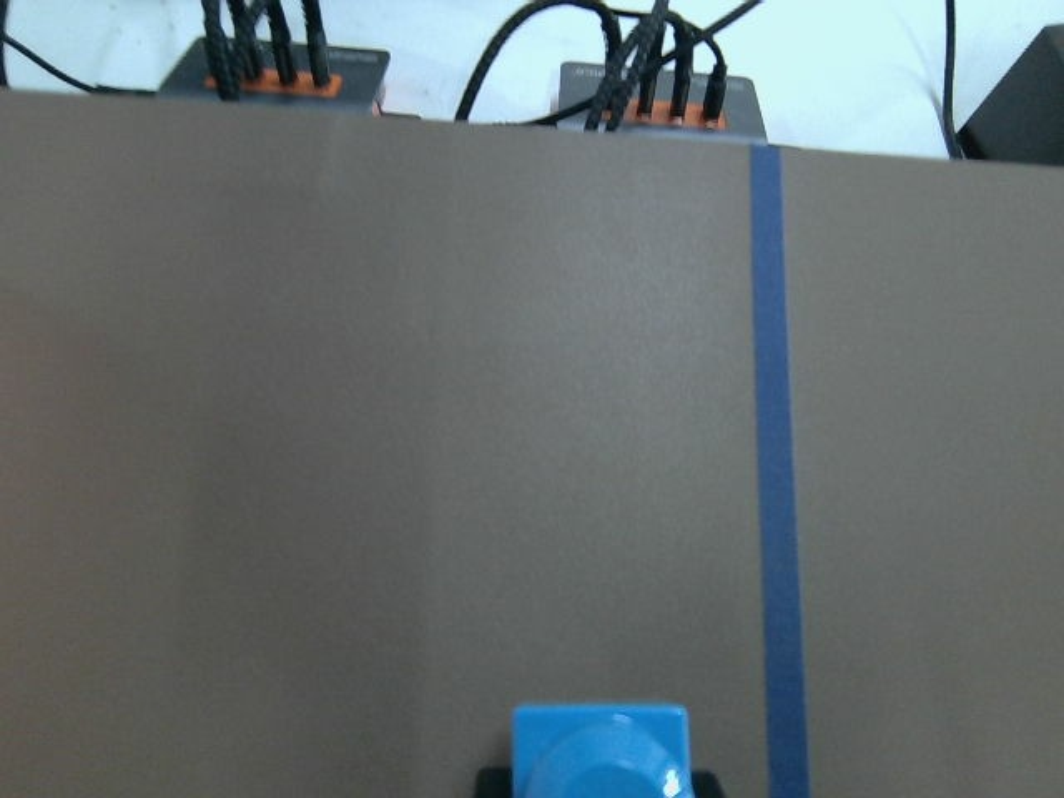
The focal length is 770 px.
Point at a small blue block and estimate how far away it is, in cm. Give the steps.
Pixel: (574, 748)
Endpoints: (512, 751), (689, 751)
Apparent size = 689 - 512 = 177 px
Actual size ≈ 3.3 cm
Depth = focal length * actual size / apparent size = 770 * 3.3 / 177 = 14.4 cm
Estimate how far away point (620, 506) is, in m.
0.208
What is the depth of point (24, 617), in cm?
19.0
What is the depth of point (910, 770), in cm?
18.8
